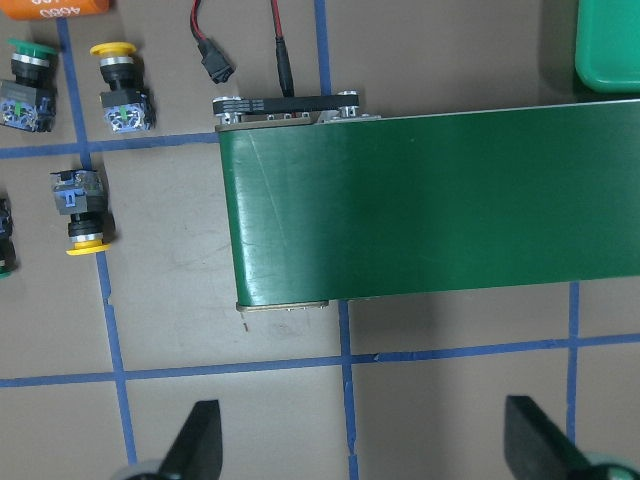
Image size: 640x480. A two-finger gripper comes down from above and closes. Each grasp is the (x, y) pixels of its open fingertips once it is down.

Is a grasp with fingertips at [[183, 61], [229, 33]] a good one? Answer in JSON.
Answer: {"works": true}

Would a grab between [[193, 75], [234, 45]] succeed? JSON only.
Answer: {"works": true}

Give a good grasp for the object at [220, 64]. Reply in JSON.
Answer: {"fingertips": [[195, 72], [233, 47]]}

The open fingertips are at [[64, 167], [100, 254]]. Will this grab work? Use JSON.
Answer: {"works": true}

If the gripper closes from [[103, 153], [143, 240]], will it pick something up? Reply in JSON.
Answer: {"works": false, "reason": "misses"}

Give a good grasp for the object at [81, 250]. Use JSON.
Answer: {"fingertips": [[73, 164], [104, 253]]}

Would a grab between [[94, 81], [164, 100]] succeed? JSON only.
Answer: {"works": true}

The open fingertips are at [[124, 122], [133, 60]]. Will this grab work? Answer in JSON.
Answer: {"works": false, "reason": "too_narrow"}

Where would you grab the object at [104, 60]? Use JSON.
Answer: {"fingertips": [[98, 95], [158, 88]]}

